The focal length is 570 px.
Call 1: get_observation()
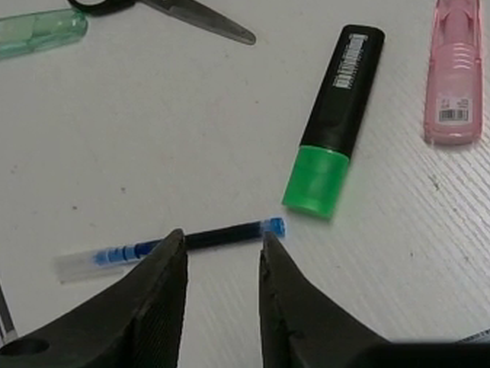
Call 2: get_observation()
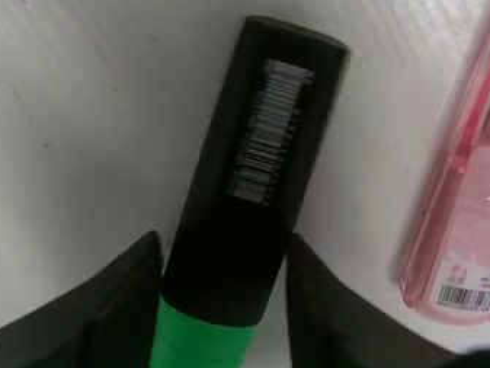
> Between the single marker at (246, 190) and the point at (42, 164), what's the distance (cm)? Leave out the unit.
5.4
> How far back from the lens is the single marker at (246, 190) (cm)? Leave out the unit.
12.9
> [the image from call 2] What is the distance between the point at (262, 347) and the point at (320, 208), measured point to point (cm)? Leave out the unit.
4.9
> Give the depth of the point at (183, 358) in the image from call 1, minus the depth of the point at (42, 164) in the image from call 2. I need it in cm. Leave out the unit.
15.5
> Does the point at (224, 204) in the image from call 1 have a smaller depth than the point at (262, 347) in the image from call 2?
No
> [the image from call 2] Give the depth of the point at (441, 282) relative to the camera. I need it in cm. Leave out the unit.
13.7
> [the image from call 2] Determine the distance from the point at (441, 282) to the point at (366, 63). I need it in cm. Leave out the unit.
5.6
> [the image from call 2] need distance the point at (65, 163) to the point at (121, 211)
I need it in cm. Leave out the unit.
1.9
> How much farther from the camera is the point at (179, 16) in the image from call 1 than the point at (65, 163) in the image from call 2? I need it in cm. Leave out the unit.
21.5
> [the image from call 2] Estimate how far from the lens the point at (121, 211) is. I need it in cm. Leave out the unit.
14.9
